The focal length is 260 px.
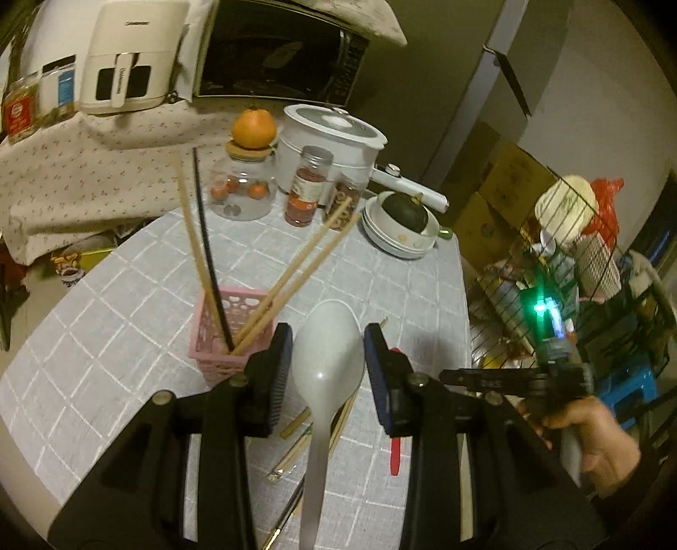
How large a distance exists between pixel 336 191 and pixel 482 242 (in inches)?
36.56

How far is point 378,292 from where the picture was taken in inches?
17.22

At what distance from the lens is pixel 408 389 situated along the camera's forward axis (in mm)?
75

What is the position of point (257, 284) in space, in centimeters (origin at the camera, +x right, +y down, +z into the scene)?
(-10.2, 2.7, 37.1)

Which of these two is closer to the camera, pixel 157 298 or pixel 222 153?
pixel 157 298

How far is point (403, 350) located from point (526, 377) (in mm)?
227

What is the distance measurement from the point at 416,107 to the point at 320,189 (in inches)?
20.89

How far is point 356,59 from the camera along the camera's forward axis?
0.56 meters

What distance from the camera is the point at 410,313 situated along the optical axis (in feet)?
1.40

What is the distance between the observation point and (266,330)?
23.0 cm

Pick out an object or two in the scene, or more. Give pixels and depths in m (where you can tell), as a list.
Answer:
- jars [19, 108]
- white appliance [127, 59]
- pink basket [220, 334]
- white spoon [328, 360]: 0.118 m
- checked cloth [127, 322]: 0.255 m

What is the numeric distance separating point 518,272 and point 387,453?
20.54 inches

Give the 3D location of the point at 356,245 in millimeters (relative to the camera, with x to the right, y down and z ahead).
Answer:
(59, -42, 511)

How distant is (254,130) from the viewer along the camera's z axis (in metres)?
0.37

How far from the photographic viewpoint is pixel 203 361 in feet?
0.63

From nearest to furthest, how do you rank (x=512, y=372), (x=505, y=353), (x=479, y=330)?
(x=512, y=372) → (x=505, y=353) → (x=479, y=330)

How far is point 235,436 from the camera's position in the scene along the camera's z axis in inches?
2.12

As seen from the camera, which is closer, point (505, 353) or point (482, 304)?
point (505, 353)
